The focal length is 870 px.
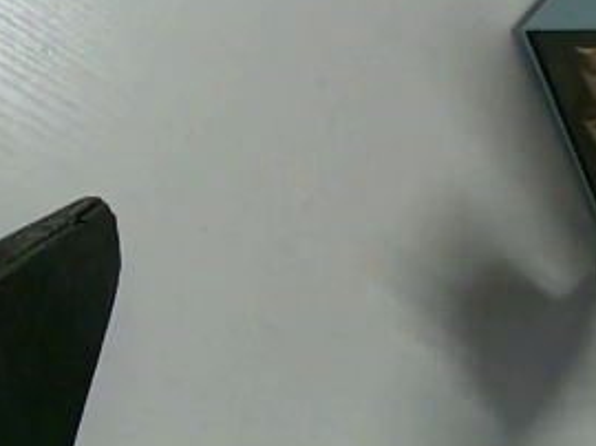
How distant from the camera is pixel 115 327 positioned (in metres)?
0.306

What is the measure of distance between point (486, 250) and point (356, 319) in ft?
0.285

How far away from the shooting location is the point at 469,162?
408 mm

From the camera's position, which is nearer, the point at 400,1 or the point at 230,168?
the point at 230,168

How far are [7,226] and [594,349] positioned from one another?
353mm

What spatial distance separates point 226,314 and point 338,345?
0.201 ft

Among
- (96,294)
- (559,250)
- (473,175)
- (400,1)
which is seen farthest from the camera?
(559,250)

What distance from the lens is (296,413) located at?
36.5cm

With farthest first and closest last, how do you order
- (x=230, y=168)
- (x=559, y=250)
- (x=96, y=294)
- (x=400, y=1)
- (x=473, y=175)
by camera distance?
(x=559, y=250)
(x=473, y=175)
(x=400, y=1)
(x=230, y=168)
(x=96, y=294)

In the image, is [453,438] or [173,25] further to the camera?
[453,438]

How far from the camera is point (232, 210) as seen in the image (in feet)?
1.077

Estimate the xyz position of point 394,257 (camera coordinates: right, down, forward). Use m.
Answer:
(0.043, 0.015, 0.386)

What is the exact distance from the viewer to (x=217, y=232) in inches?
12.82

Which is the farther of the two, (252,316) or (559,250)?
(559,250)

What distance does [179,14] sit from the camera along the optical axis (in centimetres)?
30.1

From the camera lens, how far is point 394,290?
0.389m

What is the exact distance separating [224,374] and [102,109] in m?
0.112

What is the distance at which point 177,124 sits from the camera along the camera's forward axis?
1.009 feet

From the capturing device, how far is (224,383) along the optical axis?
33.9 cm

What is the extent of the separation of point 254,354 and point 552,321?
0.200 m

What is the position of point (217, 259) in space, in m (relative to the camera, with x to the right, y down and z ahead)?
(-0.029, 0.013, 0.328)

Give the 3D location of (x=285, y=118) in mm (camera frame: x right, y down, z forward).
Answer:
(-4, -41, 337)

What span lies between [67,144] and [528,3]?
0.245 m
